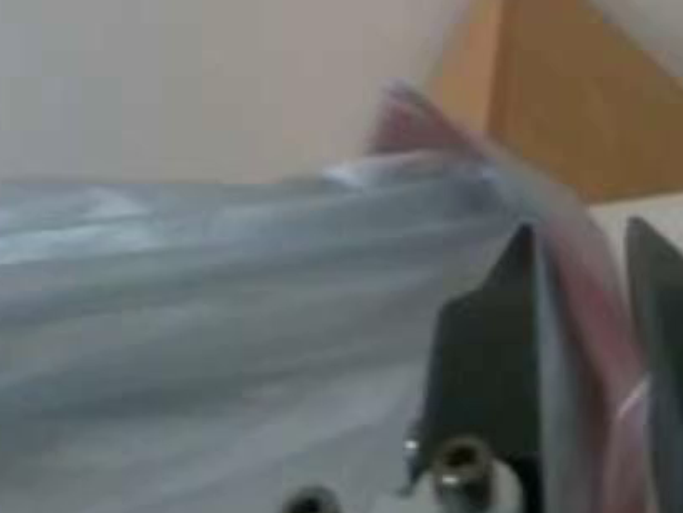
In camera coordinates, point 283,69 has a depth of 29.0 inches.
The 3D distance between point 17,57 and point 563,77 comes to 20.1 inches.
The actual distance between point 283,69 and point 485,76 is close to 11.5 inches.
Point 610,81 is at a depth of 21.8 inches.
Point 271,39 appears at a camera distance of 28.6 inches.
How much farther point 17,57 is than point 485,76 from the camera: 12.2 inches.
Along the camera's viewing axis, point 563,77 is 20.0 inches out.
